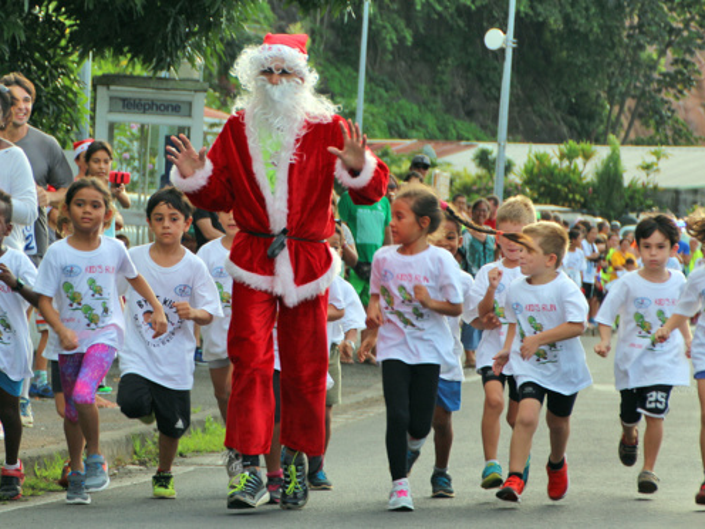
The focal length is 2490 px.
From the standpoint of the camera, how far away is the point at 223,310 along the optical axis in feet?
47.7

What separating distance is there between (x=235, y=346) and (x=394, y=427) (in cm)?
98

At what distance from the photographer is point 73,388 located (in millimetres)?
12134

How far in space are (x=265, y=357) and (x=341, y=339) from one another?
9.19ft

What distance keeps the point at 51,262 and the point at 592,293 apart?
30677mm

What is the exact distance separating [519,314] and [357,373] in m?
12.0

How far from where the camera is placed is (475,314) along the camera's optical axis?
14.1 meters

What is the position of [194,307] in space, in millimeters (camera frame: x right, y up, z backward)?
(-822, -225, -12936)

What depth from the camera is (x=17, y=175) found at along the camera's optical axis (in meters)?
14.0

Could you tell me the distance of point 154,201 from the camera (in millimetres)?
13139

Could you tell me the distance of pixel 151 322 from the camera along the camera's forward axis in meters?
12.6

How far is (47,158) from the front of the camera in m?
15.9

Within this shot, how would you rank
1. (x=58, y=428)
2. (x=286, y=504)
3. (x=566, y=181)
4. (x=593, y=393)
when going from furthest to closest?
(x=566, y=181)
(x=593, y=393)
(x=58, y=428)
(x=286, y=504)

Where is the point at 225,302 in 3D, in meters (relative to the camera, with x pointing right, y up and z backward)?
(-0.74, -0.22, -14.57)

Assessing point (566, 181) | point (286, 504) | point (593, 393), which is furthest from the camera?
point (566, 181)

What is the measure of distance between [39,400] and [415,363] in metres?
5.91

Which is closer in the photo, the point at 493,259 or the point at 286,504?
the point at 286,504

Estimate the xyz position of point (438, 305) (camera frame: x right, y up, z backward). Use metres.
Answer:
(0.44, -0.21, -12.76)

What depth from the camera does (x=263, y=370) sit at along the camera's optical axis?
465 inches

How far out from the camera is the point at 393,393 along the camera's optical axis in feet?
41.2

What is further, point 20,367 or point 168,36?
point 168,36

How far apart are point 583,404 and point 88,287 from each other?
10.1 meters

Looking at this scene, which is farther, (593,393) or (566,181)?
(566,181)
